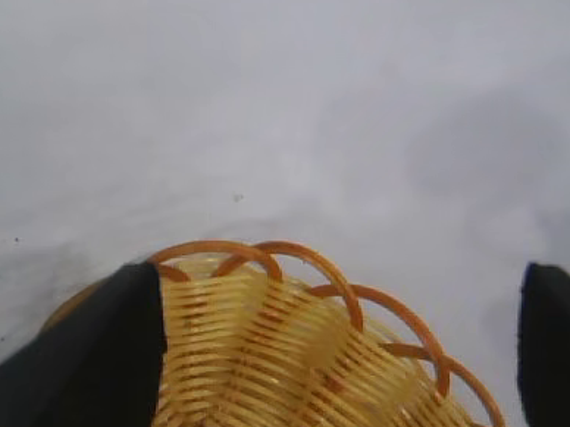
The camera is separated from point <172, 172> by 0.266 meters.
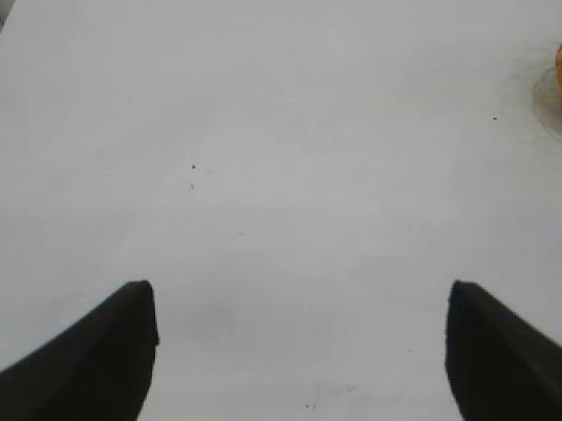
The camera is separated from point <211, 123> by 0.467 meters.
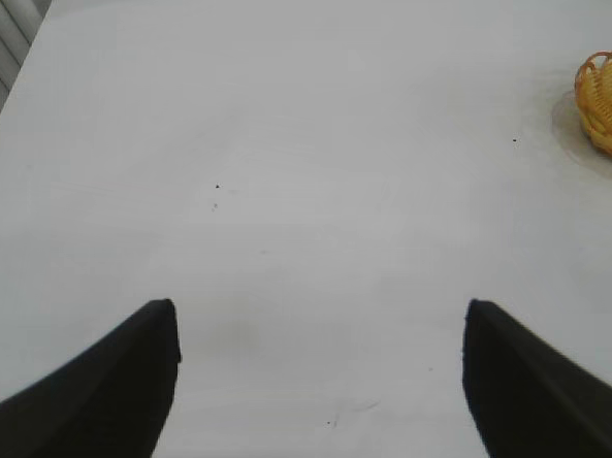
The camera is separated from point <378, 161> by 0.450 meters.
